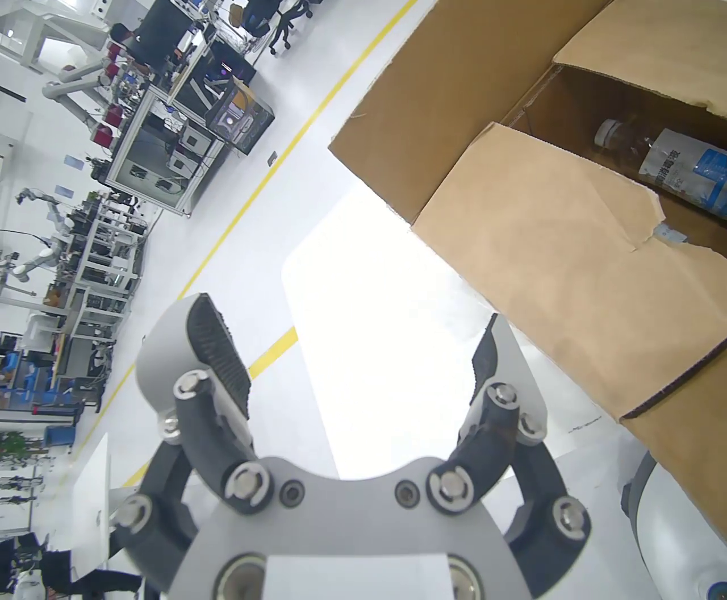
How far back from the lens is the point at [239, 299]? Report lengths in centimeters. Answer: It's 199.5cm away.
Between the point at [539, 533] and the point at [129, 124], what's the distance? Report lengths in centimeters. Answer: I'd say 363.7cm.
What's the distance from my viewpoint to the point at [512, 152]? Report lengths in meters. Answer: That's 0.238m.
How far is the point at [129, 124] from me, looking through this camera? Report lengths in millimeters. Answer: Around 2402mm.
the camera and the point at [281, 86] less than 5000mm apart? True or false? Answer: True.
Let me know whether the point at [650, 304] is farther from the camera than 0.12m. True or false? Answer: True.
